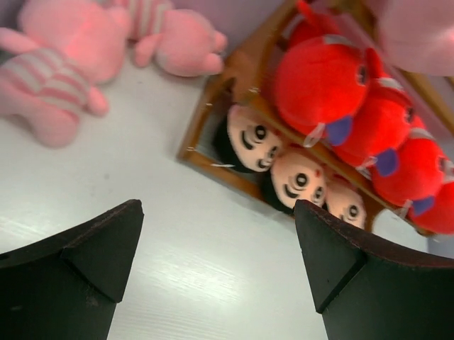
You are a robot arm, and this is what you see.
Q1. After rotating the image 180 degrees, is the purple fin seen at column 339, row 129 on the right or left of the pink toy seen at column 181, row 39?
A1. left

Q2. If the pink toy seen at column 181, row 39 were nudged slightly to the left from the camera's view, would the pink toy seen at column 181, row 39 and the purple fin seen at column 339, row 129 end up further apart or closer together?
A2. further apart

